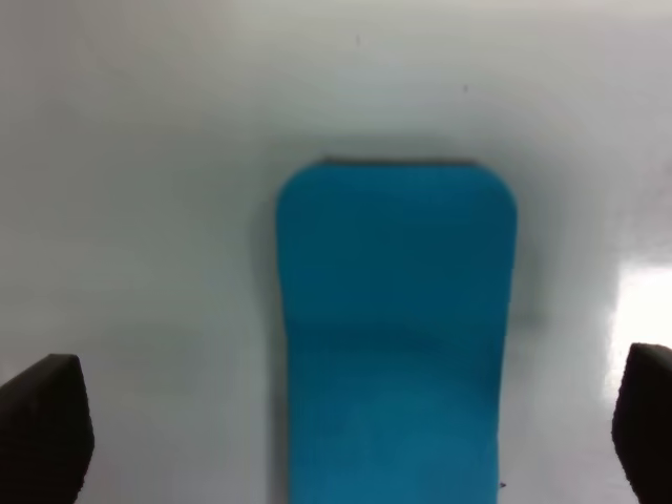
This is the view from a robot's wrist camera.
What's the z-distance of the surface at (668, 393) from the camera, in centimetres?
Roughly 10 centimetres.

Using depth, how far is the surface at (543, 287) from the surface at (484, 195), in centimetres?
Roughly 3 centimetres.

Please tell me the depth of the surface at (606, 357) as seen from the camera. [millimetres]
Roughly 170 millimetres.

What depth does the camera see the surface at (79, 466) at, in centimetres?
Roughly 12 centimetres.

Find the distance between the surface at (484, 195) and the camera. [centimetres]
Roughly 16 centimetres.

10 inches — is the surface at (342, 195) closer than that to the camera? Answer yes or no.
Yes.

